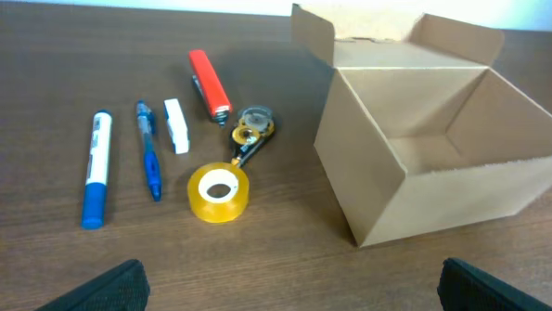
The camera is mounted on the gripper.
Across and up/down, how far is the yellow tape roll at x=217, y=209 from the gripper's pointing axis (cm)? You'd move 6.7 centimeters left and 7.3 centimeters down.
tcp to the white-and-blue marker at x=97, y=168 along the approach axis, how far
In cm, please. 16.7 centimeters from the fingertips.
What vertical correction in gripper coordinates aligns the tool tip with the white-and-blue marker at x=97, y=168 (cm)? Move 4.5 centimeters down.
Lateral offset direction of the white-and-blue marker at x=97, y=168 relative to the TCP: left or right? From what I can see, left.
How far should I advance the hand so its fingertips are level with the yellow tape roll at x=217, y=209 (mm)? Roughly 144 millimeters.
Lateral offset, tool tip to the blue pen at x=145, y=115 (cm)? Looks like 16.4 centimeters left.
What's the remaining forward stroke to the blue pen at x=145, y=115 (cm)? Close to 24.5 centimeters.
